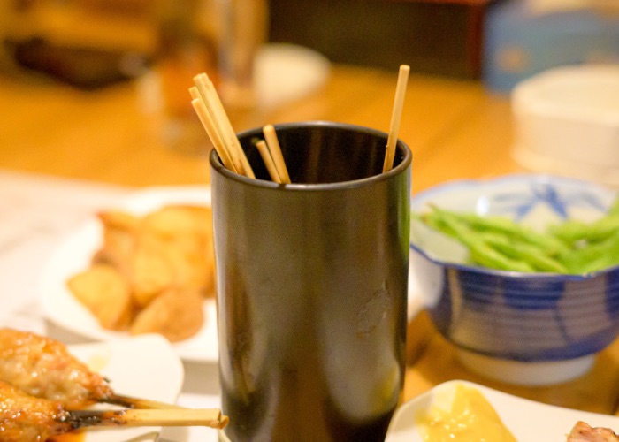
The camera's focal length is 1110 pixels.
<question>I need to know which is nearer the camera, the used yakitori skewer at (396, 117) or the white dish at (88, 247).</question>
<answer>The used yakitori skewer.</answer>
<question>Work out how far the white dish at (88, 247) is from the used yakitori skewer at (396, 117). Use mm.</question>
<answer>240 millimeters.</answer>
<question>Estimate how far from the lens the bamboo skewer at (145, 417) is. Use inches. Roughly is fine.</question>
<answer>16 inches.</answer>
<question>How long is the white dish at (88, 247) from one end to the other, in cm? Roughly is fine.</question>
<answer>18 centimeters.</answer>
